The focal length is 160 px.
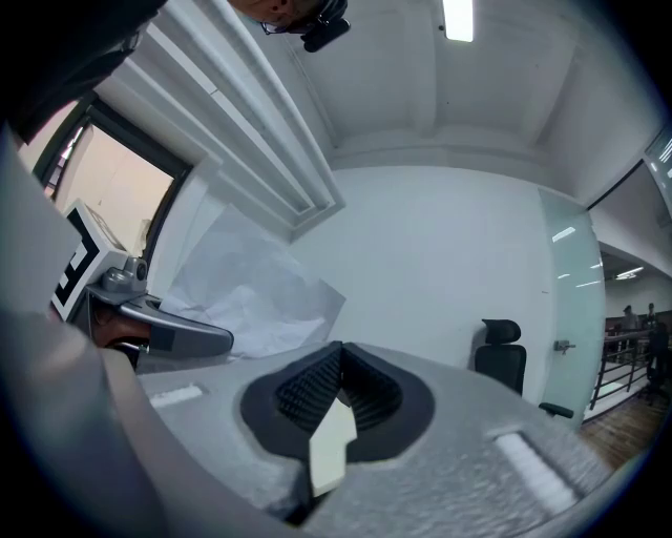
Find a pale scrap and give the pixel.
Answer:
[330,447]

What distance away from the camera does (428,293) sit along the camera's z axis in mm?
1100

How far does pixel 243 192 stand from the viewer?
1.137m

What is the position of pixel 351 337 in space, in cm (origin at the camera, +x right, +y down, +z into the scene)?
(10.7, 57.5, 119.9)

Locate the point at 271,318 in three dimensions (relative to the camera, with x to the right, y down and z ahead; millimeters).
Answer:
(-78, 63, 174)

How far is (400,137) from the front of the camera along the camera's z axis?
68.87 inches

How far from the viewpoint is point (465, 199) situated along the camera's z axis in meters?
1.173

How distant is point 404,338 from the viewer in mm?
1068

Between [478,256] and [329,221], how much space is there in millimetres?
1387

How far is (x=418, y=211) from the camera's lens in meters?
1.301

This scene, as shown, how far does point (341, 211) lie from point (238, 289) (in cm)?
153.5

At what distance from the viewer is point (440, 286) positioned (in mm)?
1084

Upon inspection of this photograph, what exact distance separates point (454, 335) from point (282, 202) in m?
1.925

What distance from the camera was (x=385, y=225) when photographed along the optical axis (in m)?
1.371

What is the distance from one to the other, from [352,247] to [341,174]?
3.142 feet

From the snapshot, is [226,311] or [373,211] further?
[373,211]

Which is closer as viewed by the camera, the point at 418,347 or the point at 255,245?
the point at 255,245

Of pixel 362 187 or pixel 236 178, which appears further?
pixel 362 187
